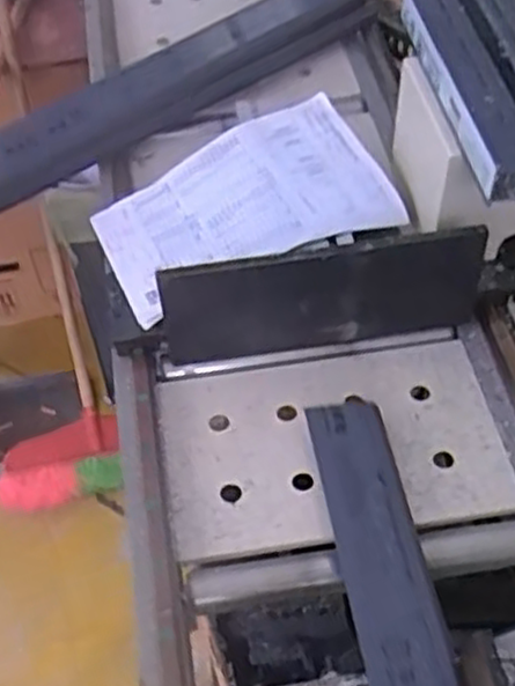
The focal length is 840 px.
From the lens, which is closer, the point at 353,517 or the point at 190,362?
the point at 353,517

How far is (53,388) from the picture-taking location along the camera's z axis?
74.51 inches

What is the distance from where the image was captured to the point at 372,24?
4.049 ft

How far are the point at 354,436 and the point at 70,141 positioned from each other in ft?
1.739

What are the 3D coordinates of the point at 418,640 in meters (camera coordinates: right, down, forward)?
(0.119, 0.219, 0.597)

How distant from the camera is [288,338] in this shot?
84.7 cm

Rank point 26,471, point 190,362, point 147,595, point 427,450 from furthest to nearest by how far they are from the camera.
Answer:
point 26,471
point 190,362
point 427,450
point 147,595

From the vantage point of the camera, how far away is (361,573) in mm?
651

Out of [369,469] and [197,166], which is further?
[197,166]

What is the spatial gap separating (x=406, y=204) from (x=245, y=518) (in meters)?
0.370

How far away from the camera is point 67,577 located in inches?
59.96

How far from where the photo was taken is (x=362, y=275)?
2.596 ft

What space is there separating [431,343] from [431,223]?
0.120m

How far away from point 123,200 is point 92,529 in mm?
795

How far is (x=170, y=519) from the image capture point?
72.6cm

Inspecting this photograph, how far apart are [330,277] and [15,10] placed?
1022 millimetres

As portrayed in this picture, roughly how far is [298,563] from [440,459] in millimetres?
167

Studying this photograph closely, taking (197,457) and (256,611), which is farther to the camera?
(256,611)

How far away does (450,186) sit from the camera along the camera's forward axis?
2.608ft

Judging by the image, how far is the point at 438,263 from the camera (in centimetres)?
79.8

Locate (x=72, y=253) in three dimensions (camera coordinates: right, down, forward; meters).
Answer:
(-0.303, -0.142, 1.423)

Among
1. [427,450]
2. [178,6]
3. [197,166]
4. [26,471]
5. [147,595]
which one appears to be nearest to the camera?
[147,595]

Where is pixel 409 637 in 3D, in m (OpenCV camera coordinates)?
(0.113, 0.219, 0.602)
